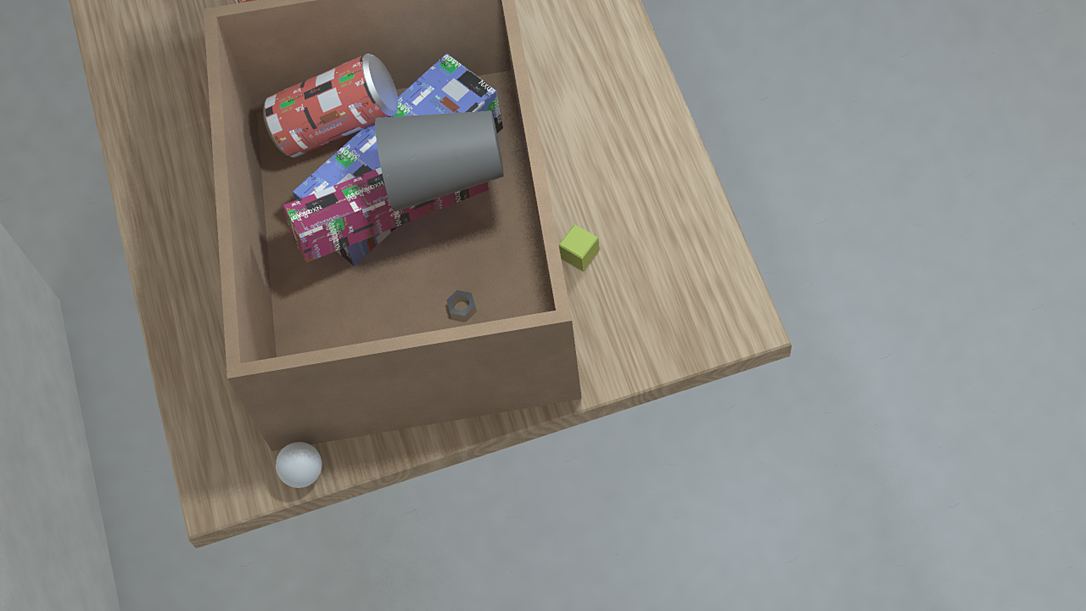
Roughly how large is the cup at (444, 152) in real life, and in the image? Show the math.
Actual size ~ 10.8 cm
Edge pixels: (381, 165), (498, 142)
Size in pixels = sqrt((498 - 381)**2 + (165 - 142)**2) = 119 px
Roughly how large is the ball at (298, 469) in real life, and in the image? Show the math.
Actual size ~ 4.1 cm
Edge pixels: (298, 442), (298, 487)
Size in pixels = 487 - 442 = 45 px
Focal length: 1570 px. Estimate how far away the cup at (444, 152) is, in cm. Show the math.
Depth = focal length * actual size / size in pixels = 1570 * 10.8 / 119 = 142.5 cm
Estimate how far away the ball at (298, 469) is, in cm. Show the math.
Depth = focal length * actual size / size in pixels = 1570 * 4.1 / 45 = 143.0 cm
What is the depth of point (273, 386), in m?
1.38
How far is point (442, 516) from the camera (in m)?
2.44
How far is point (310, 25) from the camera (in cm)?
155.6
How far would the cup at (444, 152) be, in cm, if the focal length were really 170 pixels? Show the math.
Depth = focal length * actual size / size in pixels = 170 * 10.8 / 119 = 15.4 cm
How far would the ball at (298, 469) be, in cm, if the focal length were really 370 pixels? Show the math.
Depth = focal length * actual size / size in pixels = 370 * 4.1 / 45 = 33.7 cm
